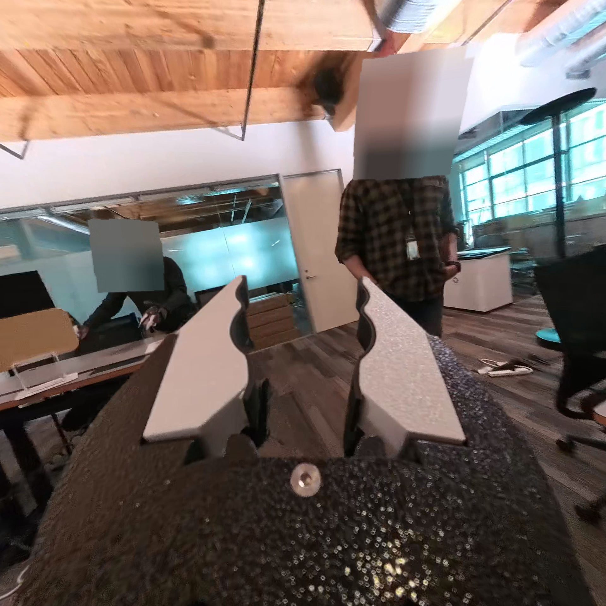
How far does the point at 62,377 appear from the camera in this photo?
133.9 cm

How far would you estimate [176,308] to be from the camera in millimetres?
1866

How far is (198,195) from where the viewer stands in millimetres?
3415

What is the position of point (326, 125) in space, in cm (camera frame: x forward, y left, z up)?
(368.4, -34.5, 256.8)

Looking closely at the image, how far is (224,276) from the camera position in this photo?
141.59 inches

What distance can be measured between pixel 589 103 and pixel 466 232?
6.891ft

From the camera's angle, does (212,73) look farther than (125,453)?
Yes

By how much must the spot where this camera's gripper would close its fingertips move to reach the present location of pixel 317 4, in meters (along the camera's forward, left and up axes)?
(2.077, -0.128, 2.604)

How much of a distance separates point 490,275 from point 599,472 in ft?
8.691

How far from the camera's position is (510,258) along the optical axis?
13.093 feet

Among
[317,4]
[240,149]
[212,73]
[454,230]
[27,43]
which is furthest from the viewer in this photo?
[240,149]

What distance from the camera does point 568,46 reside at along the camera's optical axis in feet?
10.026

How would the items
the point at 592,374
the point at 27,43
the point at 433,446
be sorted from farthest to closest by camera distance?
1. the point at 27,43
2. the point at 592,374
3. the point at 433,446

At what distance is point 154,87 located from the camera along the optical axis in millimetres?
2895

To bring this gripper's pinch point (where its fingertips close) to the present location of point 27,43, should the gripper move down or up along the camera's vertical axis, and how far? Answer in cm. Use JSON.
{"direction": "up", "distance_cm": 179.6}

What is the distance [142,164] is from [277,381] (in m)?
3.062

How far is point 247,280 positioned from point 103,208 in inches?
76.98

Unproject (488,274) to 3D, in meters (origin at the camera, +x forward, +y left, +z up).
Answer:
(3.284, -2.395, 0.373)

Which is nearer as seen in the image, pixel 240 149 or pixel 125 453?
pixel 125 453

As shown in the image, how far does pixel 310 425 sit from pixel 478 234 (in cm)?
430.4

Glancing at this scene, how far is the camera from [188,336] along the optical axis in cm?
9.0

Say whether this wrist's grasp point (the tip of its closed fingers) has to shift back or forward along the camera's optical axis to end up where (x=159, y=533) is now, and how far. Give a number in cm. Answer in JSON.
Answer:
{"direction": "back", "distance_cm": 10.9}

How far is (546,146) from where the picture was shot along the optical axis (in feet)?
12.209

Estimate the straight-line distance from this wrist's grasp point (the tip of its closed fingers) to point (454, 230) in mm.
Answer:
1438

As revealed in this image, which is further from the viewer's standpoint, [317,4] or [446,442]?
[317,4]

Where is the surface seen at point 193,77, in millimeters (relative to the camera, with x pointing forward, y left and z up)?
(2880, 1235, 2551)

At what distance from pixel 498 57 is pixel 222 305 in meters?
4.659
